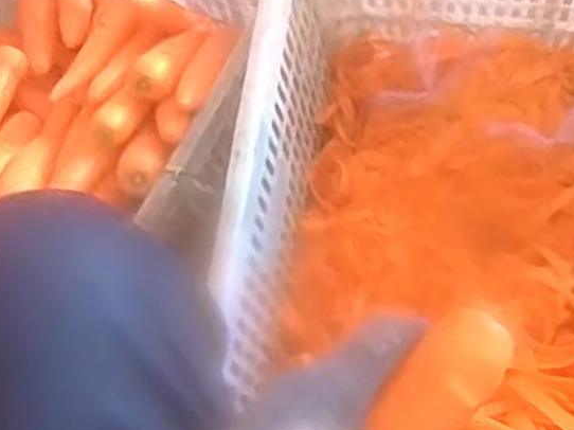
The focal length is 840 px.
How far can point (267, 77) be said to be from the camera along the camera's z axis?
2.409ft

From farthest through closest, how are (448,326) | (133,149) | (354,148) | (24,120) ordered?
(354,148) → (24,120) → (133,149) → (448,326)

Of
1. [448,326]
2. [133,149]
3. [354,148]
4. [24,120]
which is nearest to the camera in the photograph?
[448,326]

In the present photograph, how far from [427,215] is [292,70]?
218 mm

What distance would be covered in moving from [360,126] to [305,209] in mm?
138

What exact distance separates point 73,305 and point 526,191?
1.859 ft

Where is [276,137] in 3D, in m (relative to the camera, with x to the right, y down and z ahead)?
(-0.008, -0.070, 0.766)

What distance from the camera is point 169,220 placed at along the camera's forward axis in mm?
761

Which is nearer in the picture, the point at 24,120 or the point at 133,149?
the point at 133,149

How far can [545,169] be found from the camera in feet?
2.93

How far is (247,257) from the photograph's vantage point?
27.83 inches

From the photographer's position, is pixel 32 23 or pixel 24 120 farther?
pixel 32 23

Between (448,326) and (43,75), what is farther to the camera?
(43,75)

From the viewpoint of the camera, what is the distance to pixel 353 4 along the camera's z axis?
3.167 ft

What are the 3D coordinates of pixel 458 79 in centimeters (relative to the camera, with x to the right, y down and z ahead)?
(19.6, -15.5, 94.7)

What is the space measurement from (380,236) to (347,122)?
16.7 cm

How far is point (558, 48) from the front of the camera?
955mm

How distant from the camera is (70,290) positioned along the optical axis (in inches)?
18.34

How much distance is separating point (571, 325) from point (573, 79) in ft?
1.07

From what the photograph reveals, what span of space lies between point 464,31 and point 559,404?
19.18 inches

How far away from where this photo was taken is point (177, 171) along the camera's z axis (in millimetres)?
752

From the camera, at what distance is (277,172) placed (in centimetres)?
78.7

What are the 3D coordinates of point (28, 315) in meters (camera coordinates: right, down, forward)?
(-0.132, 0.052, 0.459)
